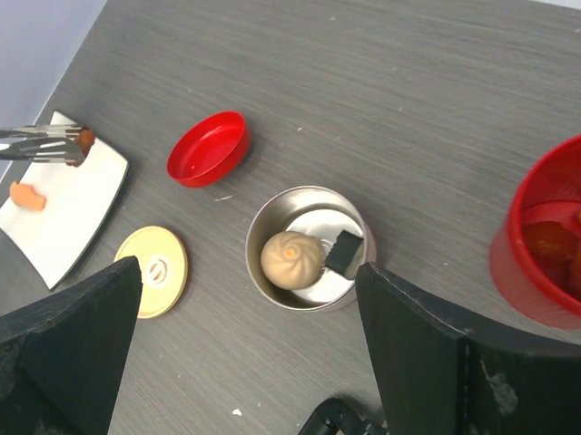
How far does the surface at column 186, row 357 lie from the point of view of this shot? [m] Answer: Roughly 0.445 meters.
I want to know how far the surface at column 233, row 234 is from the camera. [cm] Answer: Approximately 46.1 centimeters.
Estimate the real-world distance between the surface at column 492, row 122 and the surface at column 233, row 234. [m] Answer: Straight line: 0.290 meters.
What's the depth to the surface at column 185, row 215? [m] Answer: I'd say 0.494 meters.
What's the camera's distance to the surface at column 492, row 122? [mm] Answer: The surface at column 492, row 122 sits about 392 millimeters away.
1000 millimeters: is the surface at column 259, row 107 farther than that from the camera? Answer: no
